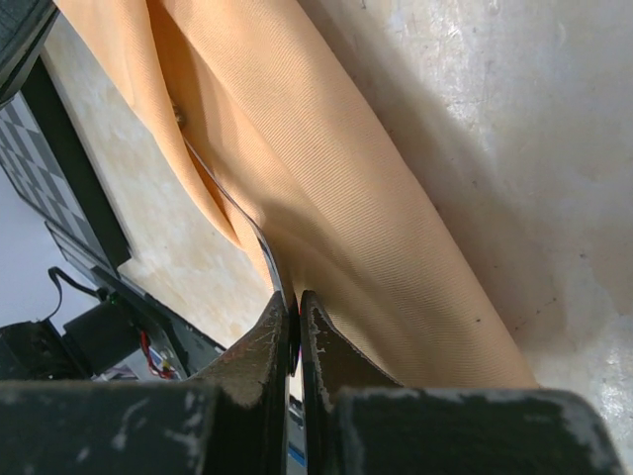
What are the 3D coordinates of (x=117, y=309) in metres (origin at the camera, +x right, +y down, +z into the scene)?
(-0.202, 0.073, 0.428)

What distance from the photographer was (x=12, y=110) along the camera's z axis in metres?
0.31

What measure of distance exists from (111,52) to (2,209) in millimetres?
593

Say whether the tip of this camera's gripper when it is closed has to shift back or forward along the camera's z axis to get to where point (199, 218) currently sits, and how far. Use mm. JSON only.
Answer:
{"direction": "forward", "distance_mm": 70}

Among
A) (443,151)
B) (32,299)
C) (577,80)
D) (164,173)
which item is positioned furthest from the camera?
(32,299)

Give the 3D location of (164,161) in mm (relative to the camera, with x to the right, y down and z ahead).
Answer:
(-77, -38, 215)

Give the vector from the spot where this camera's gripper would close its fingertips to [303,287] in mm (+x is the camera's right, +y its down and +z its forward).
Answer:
(2, -5, -7)

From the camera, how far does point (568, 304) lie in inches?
3.77

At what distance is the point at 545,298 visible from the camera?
99 mm

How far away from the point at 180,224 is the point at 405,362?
0.17 metres

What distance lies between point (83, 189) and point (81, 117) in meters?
0.06

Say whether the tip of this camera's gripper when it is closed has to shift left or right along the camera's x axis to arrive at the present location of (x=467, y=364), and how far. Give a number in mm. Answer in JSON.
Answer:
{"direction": "right", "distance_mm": 43}

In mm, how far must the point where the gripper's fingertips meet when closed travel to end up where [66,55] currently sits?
205

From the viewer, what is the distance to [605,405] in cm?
10.2

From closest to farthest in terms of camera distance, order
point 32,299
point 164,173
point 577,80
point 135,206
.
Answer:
1. point 577,80
2. point 164,173
3. point 135,206
4. point 32,299

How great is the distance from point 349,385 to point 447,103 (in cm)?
6.2

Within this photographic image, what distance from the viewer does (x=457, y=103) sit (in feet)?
0.30

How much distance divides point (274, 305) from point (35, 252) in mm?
661

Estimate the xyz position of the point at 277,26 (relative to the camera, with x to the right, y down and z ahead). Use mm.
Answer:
(-9, -49, 99)

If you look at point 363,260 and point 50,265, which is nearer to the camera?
point 363,260

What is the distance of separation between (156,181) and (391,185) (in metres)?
0.17

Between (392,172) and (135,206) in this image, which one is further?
(135,206)

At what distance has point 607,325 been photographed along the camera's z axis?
9.1 cm

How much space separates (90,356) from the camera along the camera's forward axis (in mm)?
403

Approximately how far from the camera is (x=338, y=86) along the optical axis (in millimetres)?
99

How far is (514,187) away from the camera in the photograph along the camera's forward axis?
0.299 ft
